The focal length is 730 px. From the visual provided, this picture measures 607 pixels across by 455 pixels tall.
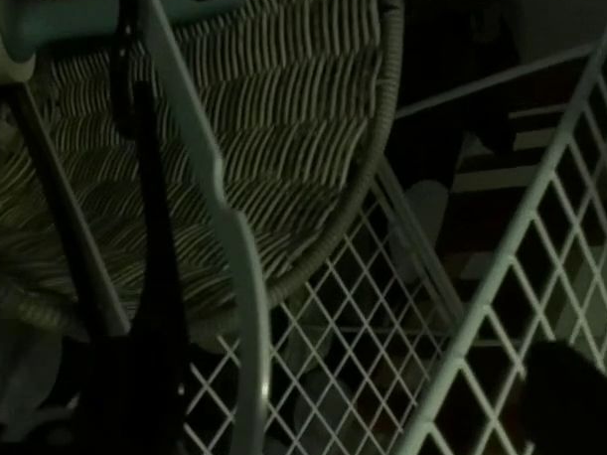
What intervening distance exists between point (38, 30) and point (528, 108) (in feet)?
3.18

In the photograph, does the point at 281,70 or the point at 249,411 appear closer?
the point at 249,411

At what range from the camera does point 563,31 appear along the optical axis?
126.4cm

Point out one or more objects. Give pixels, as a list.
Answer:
- pale hanger (251, 319)

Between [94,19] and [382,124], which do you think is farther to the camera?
[94,19]

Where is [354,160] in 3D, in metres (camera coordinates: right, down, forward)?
(0.023, -0.031, 0.353)

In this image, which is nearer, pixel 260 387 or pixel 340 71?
pixel 260 387

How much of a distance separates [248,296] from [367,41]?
0.24 metres

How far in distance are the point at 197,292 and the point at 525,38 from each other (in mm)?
980

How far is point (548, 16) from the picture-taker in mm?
1253

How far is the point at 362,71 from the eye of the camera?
1.204ft

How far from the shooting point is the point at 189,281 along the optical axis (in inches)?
12.32

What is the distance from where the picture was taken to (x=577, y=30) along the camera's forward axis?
1.26m

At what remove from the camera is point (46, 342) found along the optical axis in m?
0.51

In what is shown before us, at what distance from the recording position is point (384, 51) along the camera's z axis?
14.20 inches

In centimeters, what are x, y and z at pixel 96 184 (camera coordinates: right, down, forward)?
(-13.3, -2.8, 46.0)

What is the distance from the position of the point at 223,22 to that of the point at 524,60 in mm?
968

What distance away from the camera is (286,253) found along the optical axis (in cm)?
31.8
